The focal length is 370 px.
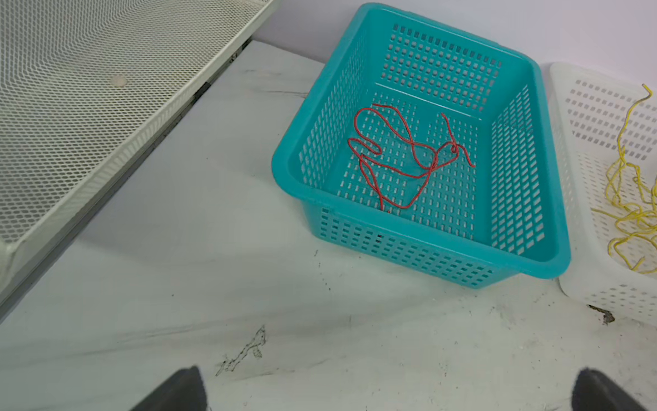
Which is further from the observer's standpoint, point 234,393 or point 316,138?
point 316,138

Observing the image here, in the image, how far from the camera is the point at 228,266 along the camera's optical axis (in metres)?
0.38

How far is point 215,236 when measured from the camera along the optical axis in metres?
0.39

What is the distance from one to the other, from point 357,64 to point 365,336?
311mm

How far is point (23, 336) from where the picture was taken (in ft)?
1.08

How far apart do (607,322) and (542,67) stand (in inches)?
13.51

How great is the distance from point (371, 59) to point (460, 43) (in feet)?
0.42

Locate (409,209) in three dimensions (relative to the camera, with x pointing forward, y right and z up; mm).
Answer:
(431, 96, -4)

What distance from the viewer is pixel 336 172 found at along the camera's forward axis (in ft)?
1.47

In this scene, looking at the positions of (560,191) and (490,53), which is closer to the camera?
(560,191)

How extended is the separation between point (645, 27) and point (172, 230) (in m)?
0.62

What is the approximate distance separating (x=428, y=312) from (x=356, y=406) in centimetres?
10.3

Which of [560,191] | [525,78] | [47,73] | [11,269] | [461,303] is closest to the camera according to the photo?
[11,269]

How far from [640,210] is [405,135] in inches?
13.57

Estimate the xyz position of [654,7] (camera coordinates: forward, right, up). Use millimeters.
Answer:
(408, 421, 239)

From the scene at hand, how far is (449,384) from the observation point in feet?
1.07

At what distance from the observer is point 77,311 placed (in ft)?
1.12

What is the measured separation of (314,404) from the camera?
1.030 feet

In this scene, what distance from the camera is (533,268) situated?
279 millimetres

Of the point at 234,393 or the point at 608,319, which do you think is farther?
the point at 608,319

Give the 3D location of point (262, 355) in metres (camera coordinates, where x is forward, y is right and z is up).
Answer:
(0.333, -0.051, -0.114)

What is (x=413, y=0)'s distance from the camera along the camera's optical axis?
51.1 centimetres

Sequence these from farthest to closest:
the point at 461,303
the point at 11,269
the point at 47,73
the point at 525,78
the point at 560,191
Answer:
the point at 525,78 > the point at 461,303 > the point at 560,191 > the point at 47,73 > the point at 11,269
